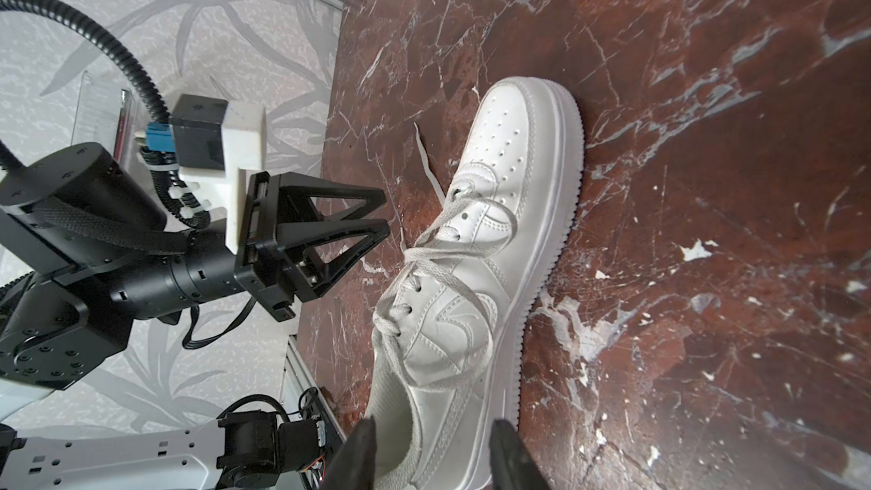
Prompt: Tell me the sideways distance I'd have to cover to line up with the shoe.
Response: 17 mm to the right

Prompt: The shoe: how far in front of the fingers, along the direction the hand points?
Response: About 106 mm

